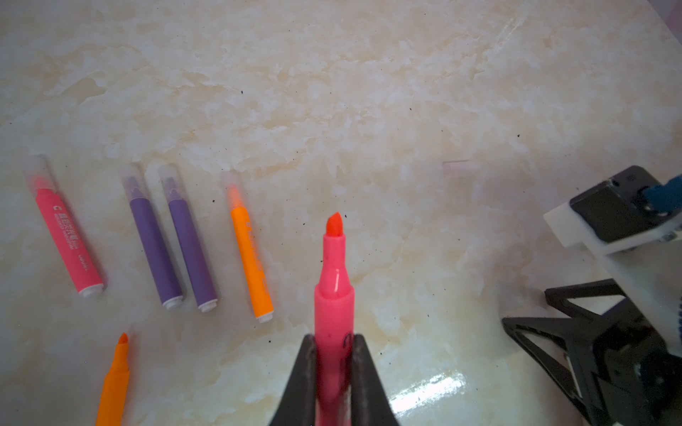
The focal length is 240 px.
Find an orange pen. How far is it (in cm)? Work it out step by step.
Location: (254, 272)
Endpoints: (228, 172), (266, 320)
Size in pixels = √((266 − 228)² + (320 − 172)²) = 153 px
Physical size ≈ 14.1 cm
Distance = focal length × physical size ÷ size in pixels = 240 × 14.1 ÷ 153 = 22.1 cm
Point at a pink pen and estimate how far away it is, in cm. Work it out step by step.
Location: (335, 291)
Endpoints: (314, 319), (353, 319)
Size in pixels = 353 − 314 = 39 px
Physical size ≈ 1.3 cm
Distance = focal length × physical size ÷ size in pixels = 240 × 1.3 ÷ 39 = 8.0 cm
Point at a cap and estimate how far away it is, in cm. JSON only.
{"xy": [129, 172], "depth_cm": 23.2}
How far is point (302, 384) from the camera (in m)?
0.067
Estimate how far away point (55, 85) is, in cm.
25.5
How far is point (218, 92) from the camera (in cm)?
27.1
